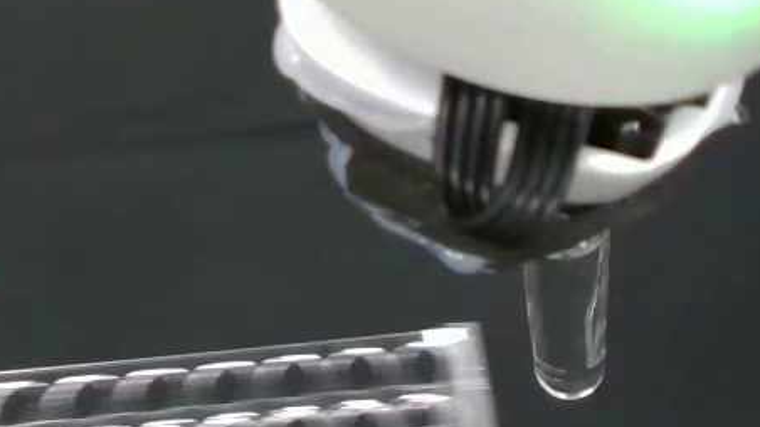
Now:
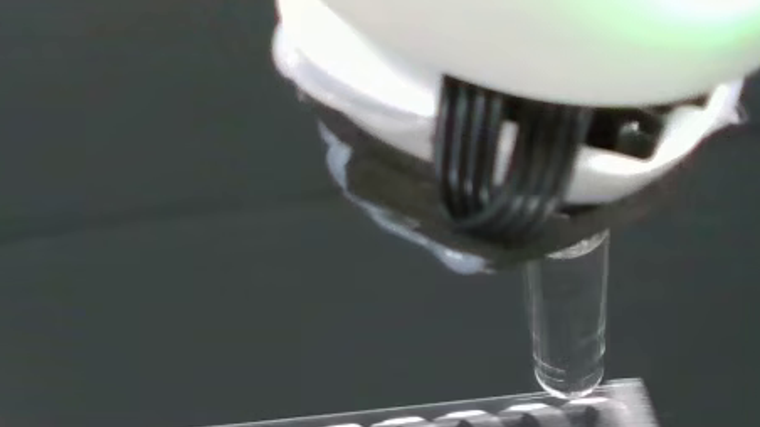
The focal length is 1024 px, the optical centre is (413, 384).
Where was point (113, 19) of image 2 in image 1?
out of view
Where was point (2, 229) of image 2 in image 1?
out of view
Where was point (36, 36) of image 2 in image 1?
out of view
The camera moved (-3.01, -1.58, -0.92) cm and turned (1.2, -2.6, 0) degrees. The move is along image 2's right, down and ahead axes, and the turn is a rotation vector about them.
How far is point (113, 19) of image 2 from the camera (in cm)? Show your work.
Same point in image 1: out of view, so can't triangulate
Estimated depth ~ 63.1 cm
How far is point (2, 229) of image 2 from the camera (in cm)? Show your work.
Same point in image 1: out of view, so can't triangulate
Estimated depth ~ 52.9 cm
